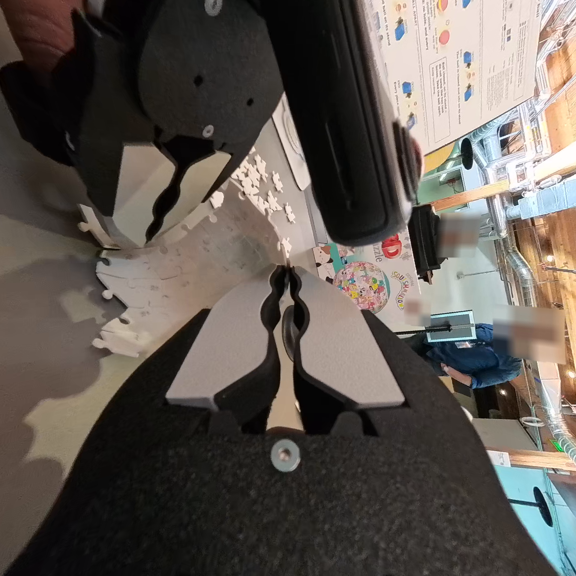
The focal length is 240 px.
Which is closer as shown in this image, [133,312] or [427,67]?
[133,312]

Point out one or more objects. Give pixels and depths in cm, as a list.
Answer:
- printed puzzle box (367, 280): 50.1 cm

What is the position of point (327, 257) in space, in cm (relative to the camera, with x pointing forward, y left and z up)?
(52.9, -8.7, 6.6)

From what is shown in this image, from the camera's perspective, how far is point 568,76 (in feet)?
10.926

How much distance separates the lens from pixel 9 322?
11.4cm

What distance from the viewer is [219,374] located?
6.9cm

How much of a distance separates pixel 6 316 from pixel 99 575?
0.438ft

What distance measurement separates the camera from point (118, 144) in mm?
89

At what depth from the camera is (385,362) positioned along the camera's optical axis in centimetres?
7.4

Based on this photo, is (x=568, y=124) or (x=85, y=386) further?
(x=568, y=124)

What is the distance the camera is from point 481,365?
2.310m

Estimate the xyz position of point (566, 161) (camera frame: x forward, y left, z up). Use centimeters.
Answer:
(303.6, -349.6, 159.3)

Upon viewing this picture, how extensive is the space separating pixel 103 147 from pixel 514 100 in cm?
76.3

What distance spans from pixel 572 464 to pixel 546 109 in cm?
559.0

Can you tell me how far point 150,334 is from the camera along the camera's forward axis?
0.524 ft

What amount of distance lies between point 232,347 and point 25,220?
0.457ft

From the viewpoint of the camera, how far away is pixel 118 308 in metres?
0.158

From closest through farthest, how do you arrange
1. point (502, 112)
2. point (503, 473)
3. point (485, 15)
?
point (485, 15)
point (502, 112)
point (503, 473)
